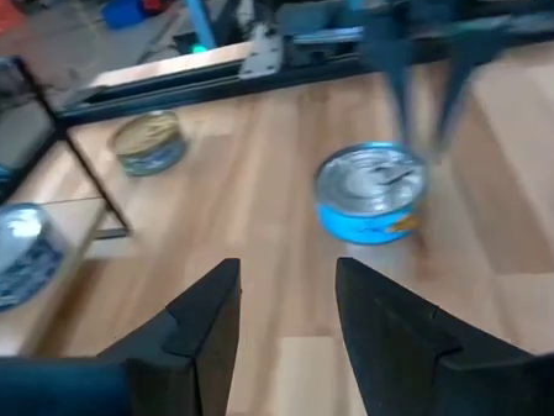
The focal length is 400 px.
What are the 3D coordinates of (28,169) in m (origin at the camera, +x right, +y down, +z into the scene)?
(-0.330, -0.051, 0.512)

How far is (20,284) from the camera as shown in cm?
27.2

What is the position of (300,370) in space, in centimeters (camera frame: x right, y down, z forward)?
(1.4, 10.0, 24.6)

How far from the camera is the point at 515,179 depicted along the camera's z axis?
31.8 cm

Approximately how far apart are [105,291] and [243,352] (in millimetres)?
143

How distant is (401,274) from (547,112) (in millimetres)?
221

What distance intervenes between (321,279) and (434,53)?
1.072 ft

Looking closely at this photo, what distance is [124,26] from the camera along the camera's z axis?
3966mm

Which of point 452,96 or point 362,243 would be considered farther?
point 362,243

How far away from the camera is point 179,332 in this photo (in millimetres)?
64

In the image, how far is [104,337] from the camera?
0.30 m

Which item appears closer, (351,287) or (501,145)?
(351,287)

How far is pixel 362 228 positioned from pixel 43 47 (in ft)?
16.10

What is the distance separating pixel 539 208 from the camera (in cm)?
29.3

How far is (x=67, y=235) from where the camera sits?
0.33 m

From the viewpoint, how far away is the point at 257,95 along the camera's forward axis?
52.2cm

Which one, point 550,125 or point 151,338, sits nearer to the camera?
point 151,338

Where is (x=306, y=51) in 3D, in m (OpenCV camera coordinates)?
(0.038, -0.202, 0.518)

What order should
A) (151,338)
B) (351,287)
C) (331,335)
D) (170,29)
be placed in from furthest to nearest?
(170,29)
(331,335)
(351,287)
(151,338)

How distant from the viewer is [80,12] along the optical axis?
15.509 feet

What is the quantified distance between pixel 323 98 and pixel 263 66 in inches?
4.25

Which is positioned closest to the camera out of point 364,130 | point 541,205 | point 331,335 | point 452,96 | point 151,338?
point 151,338

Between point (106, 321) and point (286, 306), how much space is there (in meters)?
0.14
